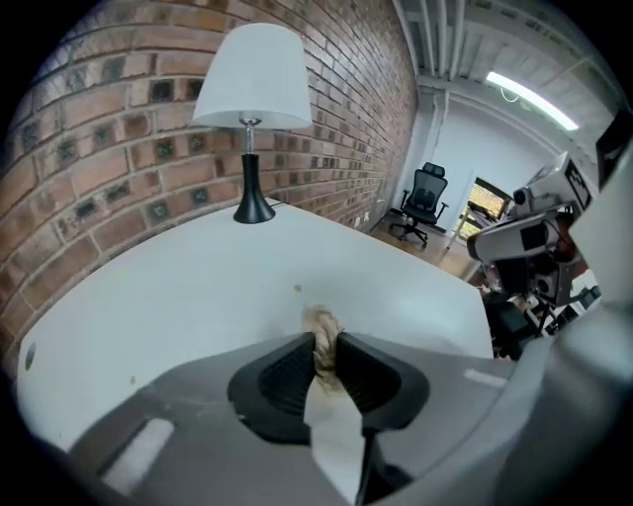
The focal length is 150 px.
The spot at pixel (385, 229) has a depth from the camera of 2305 mm.
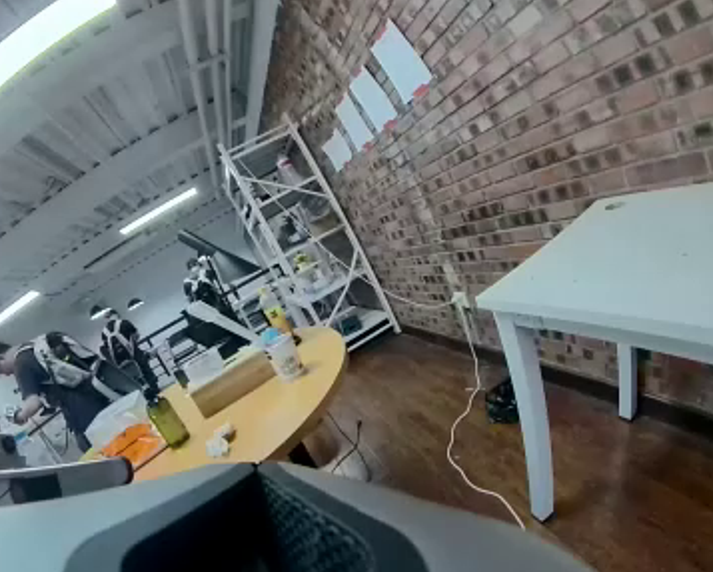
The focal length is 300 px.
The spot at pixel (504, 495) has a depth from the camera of 917 mm.
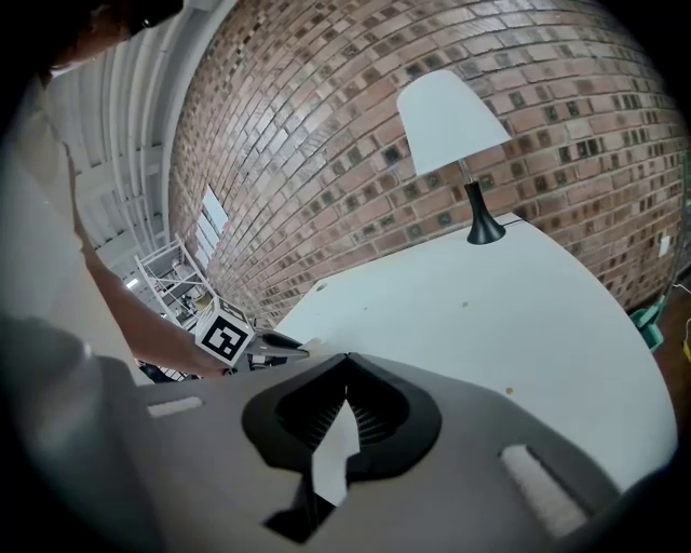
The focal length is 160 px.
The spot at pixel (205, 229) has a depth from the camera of 1081 mm.
